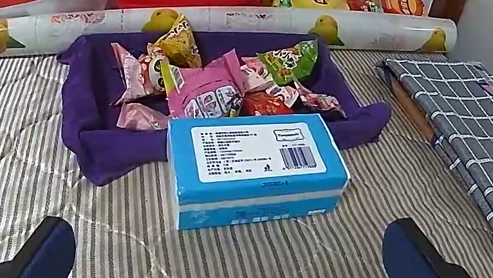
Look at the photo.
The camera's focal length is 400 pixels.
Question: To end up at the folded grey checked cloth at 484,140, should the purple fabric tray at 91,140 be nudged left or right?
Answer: Right.

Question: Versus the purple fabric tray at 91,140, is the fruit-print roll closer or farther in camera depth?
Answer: Farther.

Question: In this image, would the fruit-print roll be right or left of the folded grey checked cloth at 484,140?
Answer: Left.

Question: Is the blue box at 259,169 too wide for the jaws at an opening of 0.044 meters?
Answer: Yes.

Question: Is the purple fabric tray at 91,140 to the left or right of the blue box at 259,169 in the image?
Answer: Left.

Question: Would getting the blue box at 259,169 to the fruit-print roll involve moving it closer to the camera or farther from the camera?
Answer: Farther.

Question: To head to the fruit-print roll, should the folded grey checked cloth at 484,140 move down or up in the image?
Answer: Up.

